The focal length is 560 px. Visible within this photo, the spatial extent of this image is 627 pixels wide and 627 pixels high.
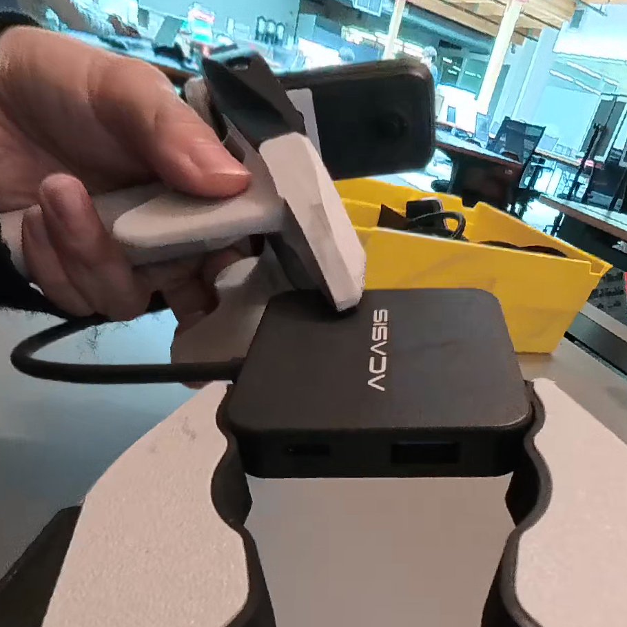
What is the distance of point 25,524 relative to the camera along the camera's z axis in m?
0.225

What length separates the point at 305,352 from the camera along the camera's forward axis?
0.126 metres

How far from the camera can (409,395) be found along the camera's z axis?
0.109 m

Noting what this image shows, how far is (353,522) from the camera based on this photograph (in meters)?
0.261

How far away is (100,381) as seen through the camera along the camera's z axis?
238 mm

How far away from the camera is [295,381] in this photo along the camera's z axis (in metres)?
0.117

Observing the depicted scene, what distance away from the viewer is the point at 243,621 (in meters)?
0.066

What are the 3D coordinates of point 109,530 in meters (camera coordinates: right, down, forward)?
(-0.031, 0.034, 0.084)

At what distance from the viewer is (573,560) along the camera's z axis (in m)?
0.070

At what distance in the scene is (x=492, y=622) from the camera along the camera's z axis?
0.069m
